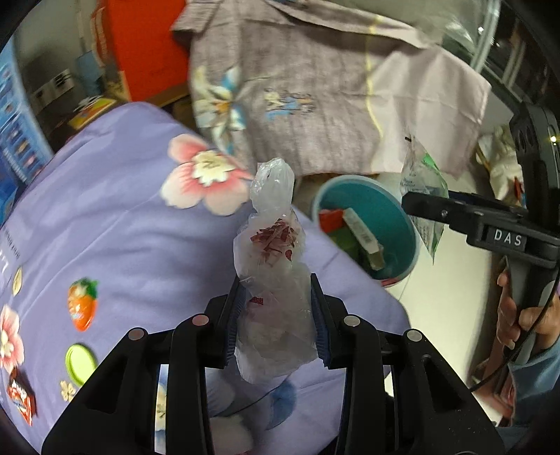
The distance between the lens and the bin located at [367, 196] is 44.6 cm.
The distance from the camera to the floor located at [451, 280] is 77.3 cm.
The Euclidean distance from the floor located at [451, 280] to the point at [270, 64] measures 118.0 cm.
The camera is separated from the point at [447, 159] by 51.2 cm.
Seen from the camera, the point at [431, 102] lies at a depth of 40.5 cm.
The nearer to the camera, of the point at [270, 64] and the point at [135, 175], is the point at [135, 175].
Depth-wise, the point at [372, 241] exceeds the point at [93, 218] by 14.0 cm.
